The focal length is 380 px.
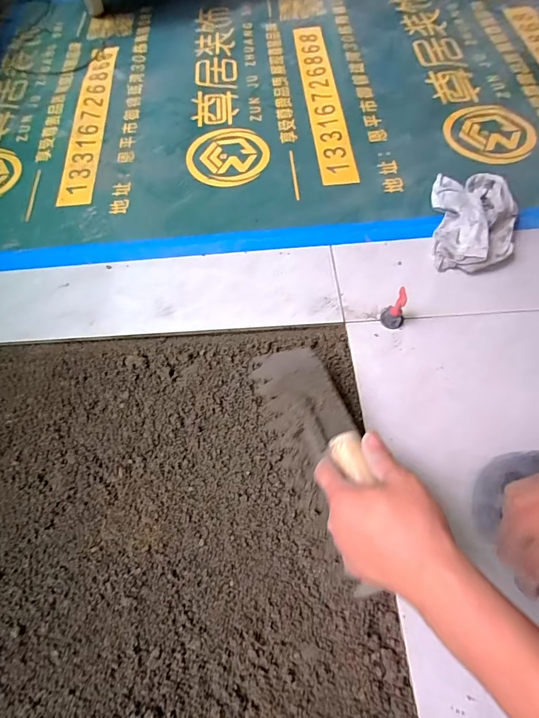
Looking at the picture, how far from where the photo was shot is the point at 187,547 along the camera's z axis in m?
0.414

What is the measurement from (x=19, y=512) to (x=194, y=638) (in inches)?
10.27

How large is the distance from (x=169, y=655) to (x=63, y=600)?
0.135 meters

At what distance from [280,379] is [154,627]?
312 millimetres

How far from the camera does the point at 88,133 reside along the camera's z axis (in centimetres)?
78.7

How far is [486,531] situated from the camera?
434 mm

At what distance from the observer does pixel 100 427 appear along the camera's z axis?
1.589ft

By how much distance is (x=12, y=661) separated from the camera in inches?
13.78

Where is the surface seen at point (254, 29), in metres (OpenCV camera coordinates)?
(-0.047, -0.792, 1.001)

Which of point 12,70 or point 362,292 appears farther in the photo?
point 12,70

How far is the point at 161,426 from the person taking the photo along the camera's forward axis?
48.8 centimetres

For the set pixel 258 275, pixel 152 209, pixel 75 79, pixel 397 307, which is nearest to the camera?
pixel 397 307

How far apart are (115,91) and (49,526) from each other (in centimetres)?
92.7

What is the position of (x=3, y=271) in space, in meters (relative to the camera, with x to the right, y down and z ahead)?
(-0.448, -0.144, 0.608)

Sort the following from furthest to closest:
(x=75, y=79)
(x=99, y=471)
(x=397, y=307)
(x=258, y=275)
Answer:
1. (x=75, y=79)
2. (x=258, y=275)
3. (x=397, y=307)
4. (x=99, y=471)

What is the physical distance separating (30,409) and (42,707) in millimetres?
343

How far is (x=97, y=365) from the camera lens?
53.0cm

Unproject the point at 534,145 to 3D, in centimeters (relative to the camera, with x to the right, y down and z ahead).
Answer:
(48.0, -38.4, 78.8)

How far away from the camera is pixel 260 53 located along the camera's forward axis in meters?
0.948

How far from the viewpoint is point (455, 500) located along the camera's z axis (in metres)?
0.451

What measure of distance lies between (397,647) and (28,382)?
56.6cm

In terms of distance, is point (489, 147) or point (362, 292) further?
point (489, 147)

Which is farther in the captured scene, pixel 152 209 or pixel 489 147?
pixel 489 147
